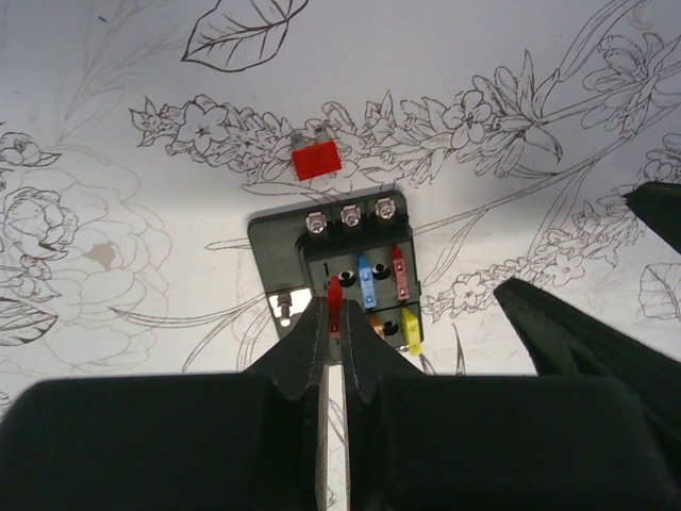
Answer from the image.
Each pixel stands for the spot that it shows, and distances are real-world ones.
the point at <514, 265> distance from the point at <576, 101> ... 79 millimeters.
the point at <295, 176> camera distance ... 177 millimeters.
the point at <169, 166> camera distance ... 169 millimeters.
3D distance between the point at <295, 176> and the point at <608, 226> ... 156 millimeters.
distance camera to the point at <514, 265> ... 209 millimeters.
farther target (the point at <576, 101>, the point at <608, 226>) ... The point at <608, 226>.
